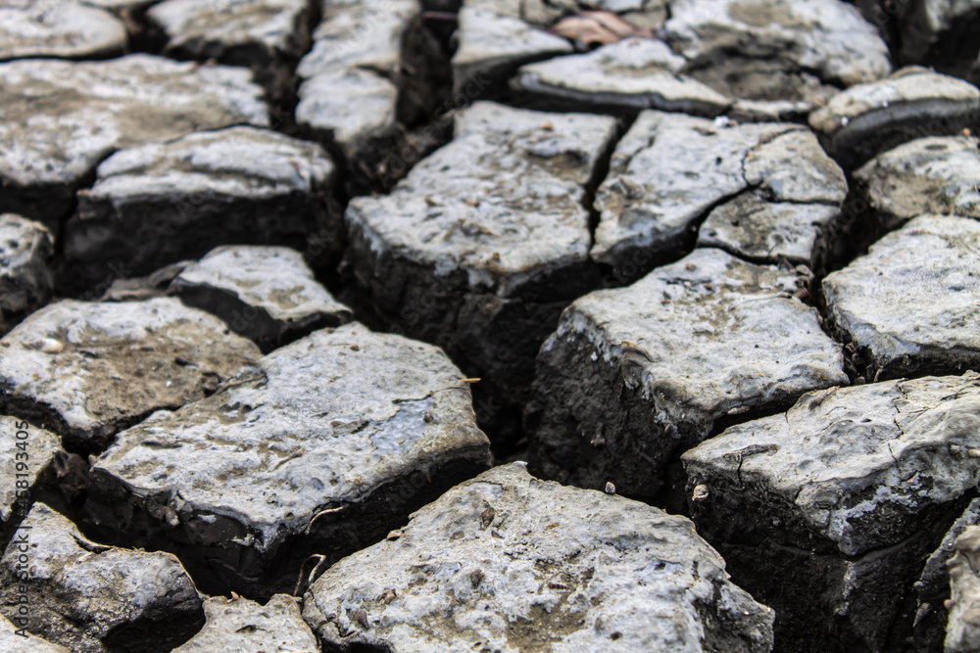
| the dried leaf camera distance | 67.4 centimeters |
| nearer of point (x=213, y=561) and point (x=102, y=84) | point (x=213, y=561) |
| point (x=764, y=41) distance from viewpoint | 65.8 centimeters |
| point (x=77, y=446) z-depth | 43.7 centimeters |
| real distance the dried leaf seen at (x=596, y=29) to point (x=764, y=41) | 11.2 centimeters |
| point (x=77, y=446) → point (x=102, y=84) length | 30.8 centimeters |
